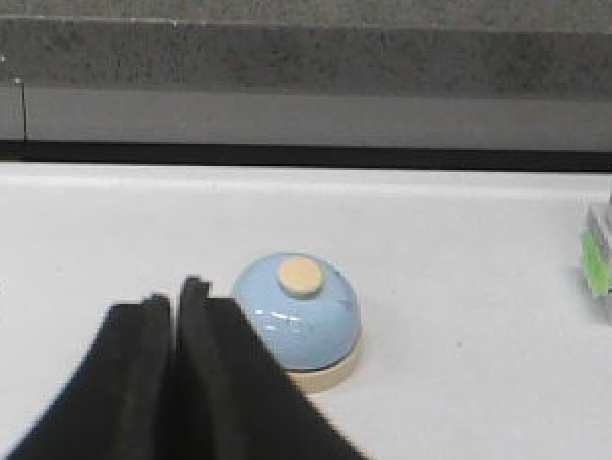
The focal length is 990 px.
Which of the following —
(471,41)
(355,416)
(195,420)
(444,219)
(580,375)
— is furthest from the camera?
(444,219)

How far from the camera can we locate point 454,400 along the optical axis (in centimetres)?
45.4

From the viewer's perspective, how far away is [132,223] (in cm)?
50.9

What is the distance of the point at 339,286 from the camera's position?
1.466ft

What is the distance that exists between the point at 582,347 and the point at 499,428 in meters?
0.07

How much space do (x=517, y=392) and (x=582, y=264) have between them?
0.264 ft

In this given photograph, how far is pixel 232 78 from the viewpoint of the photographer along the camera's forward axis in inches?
19.90

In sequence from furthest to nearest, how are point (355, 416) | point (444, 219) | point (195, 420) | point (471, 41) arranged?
1. point (444, 219)
2. point (471, 41)
3. point (355, 416)
4. point (195, 420)

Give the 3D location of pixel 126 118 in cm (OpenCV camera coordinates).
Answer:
(-9.6, -6.0, 52.8)

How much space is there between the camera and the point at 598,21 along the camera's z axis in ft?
1.71

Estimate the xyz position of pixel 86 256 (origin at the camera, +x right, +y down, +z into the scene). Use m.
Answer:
(-0.109, 0.014, 0.488)

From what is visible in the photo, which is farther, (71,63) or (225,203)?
(225,203)

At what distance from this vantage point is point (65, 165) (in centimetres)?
53.8

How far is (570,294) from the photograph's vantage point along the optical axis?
0.51 m

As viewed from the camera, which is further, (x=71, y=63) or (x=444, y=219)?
(x=444, y=219)

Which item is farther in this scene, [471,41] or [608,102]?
[608,102]

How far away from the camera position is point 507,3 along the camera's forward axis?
528 millimetres

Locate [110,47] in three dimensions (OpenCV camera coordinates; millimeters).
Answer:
(-97, -91, 484)

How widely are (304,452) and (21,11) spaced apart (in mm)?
430

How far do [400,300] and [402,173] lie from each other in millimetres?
98

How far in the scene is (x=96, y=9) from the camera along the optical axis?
0.48m
